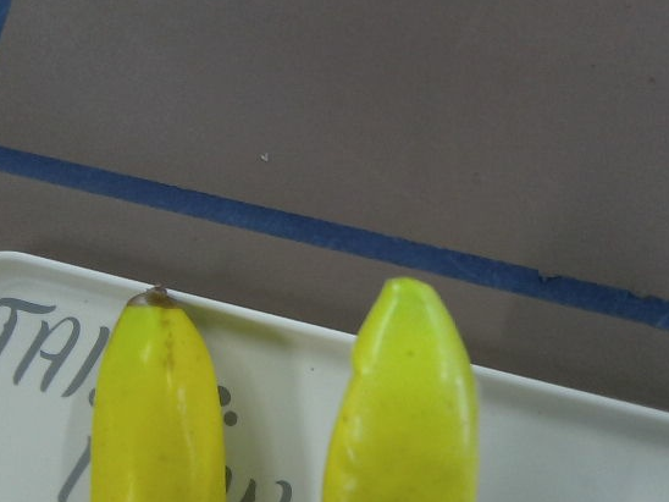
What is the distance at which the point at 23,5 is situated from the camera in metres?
0.24

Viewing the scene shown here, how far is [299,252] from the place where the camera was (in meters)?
0.21

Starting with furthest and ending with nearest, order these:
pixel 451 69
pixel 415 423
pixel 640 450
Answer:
pixel 451 69 → pixel 640 450 → pixel 415 423

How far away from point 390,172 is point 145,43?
0.11 meters

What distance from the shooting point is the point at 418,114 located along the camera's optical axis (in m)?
0.21

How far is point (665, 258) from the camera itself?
0.19 metres

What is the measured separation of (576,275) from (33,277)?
0.648 ft

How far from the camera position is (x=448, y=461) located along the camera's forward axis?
0.13 meters

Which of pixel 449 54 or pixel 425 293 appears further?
pixel 449 54

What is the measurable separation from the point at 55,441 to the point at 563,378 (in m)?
0.18

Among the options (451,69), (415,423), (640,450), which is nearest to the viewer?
(415,423)

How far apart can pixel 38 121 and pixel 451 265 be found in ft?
0.56

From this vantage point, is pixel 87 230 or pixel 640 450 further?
pixel 87 230

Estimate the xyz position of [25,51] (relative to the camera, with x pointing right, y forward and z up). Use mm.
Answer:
(-126, 233, 81)

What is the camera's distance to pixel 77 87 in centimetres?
22.8

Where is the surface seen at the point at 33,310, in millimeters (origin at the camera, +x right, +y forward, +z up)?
(-113, 215, -22)

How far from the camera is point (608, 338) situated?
192mm

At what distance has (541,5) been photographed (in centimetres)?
21.1

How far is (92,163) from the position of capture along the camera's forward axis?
0.731ft

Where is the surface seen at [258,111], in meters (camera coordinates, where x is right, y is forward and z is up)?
(-0.029, 0.218, 0.053)

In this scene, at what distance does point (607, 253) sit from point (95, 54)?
209 mm

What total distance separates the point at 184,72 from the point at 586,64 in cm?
15.2

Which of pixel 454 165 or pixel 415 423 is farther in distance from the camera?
pixel 454 165
